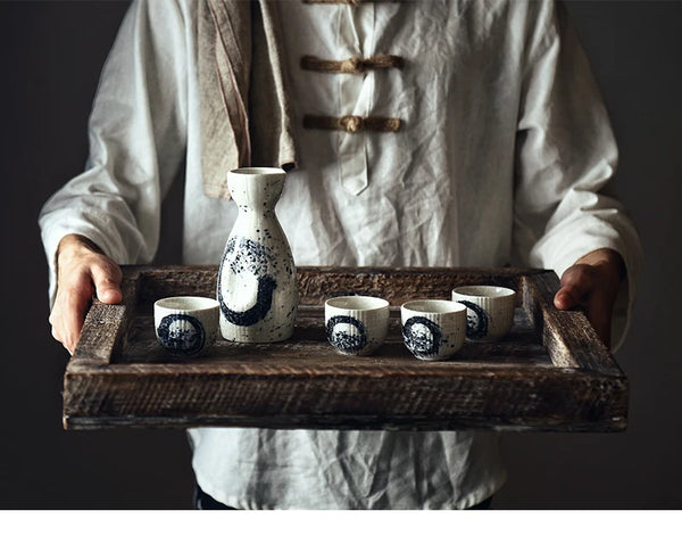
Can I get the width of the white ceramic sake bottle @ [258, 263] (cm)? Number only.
6.3

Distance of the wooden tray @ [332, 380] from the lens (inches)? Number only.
49.8

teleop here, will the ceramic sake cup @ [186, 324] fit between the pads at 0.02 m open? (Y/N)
N

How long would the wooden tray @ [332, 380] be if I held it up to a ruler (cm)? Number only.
44.5

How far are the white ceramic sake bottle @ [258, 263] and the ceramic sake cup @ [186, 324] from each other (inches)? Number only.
3.8

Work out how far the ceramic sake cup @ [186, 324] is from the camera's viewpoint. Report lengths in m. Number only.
1.350

